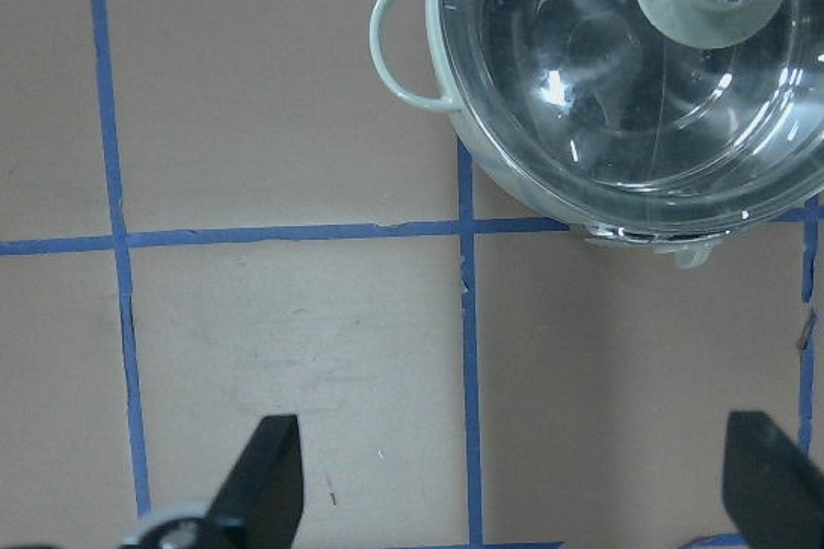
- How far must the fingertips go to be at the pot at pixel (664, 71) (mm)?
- roughly 331mm
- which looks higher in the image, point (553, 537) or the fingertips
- the fingertips
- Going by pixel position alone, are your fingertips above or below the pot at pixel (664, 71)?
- below
